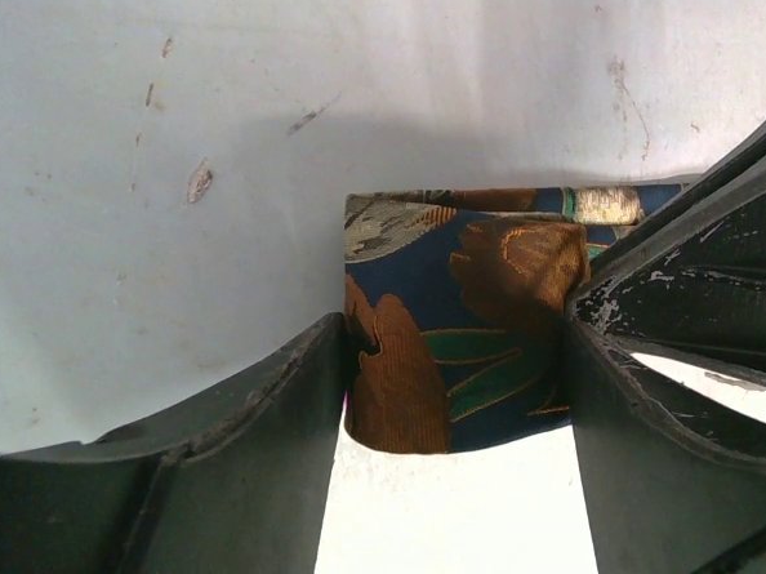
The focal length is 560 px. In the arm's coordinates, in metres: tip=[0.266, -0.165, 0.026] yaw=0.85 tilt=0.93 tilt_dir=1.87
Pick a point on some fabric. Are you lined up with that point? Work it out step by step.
Fabric: pixel (468, 261)
Going straight down, the gripper lands at: (450, 331)
Gap right in the image ≈ -0.004 m
Gap up in the image ≈ 0.021 m
Image right, in the arm's axes = (cos(yaw), sin(yaw)) = (cos(0.85), sin(0.85)) = (0.660, 0.751)
Image up, in the arm's axes = (-sin(yaw), cos(yaw)) = (-0.751, 0.660)
Move = gap right · image right + gap up · image up = -0.004 · (0.660, 0.751) + 0.021 · (-0.751, 0.660) = (-0.018, 0.011) m
New position = tip + move = (0.266, -0.165) + (-0.018, 0.011) = (0.248, -0.154) m
Distance to move = √((-0.018)² + 0.011²) = 0.021 m
Lined up (within 0.02 m)? 0.021 ≥ 0.02, so no
